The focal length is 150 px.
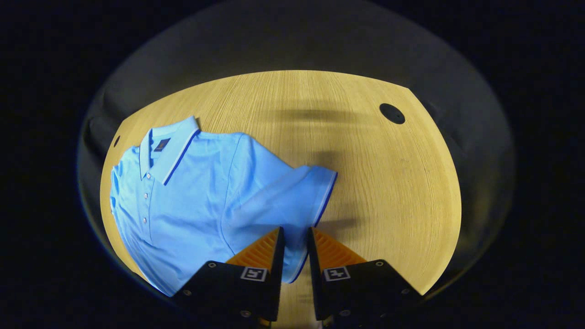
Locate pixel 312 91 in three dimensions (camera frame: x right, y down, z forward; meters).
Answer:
(0.031, -0.140, 0.205)

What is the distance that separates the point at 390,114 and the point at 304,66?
0.646 ft

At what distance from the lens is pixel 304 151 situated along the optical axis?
16.2cm

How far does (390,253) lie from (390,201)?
71mm

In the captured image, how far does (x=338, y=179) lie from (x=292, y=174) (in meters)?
0.050

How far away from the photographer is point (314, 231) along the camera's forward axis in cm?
12.1

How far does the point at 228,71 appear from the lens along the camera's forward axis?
9.00 inches

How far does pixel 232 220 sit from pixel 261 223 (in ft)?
0.101

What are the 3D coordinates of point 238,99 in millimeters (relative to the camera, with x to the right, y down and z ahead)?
(-88, -127, 201)

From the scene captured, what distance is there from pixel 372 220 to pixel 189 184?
21.4 centimetres

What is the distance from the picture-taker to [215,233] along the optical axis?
0.127m

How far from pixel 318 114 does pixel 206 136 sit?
0.157 m

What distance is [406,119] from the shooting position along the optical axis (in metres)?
0.187

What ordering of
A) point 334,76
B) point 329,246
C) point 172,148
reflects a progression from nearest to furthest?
1. point 329,246
2. point 172,148
3. point 334,76

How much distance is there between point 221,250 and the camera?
120mm

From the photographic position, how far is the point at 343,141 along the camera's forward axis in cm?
16.7

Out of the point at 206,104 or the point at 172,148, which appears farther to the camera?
the point at 206,104

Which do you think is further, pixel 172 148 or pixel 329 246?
pixel 172 148

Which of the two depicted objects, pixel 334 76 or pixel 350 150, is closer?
pixel 350 150

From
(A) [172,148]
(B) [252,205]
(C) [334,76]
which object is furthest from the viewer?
(C) [334,76]

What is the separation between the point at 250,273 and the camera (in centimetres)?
5.9

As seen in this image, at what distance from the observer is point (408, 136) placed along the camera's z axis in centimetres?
17.2

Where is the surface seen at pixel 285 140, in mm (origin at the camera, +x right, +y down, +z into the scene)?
(-9, -36, 168)
